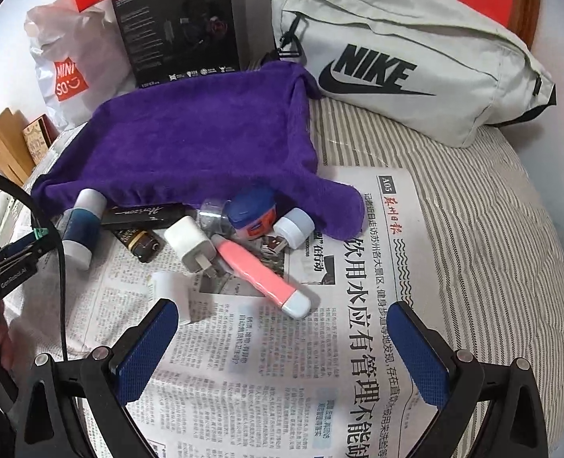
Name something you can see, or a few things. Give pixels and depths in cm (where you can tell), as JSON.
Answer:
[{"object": "white-capped jar", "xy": [295, 227], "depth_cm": 16.6}, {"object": "pink tube", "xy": [253, 271], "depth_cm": 16.1}, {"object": "small white bottle", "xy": [172, 291], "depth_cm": 14.0}, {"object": "black headset box", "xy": [182, 28]}, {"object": "newspaper", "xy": [357, 318], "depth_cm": 14.8}, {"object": "blue-lidded jar", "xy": [253, 215], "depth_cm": 16.2}]

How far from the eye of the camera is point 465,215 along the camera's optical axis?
0.190 meters

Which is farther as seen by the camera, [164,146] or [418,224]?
[164,146]

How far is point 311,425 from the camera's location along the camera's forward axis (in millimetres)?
110

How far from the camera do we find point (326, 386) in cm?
11.7

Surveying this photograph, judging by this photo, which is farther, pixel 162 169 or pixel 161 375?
pixel 162 169

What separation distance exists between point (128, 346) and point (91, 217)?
17.8cm

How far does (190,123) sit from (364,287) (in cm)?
27.1

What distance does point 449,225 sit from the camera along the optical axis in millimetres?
184

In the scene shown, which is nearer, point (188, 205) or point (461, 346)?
point (461, 346)

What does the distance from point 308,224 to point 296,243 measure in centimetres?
1.6

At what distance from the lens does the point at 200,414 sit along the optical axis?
0.114 metres

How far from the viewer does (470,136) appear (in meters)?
0.228

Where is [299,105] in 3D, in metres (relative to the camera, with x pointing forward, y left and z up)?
(0.228, -0.018, 0.127)

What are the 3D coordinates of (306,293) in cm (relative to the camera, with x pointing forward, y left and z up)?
(16.1, -1.6, -4.4)

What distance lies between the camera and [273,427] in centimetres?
11.1

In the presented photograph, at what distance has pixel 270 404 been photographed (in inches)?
4.42

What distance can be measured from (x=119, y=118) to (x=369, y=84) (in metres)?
0.371
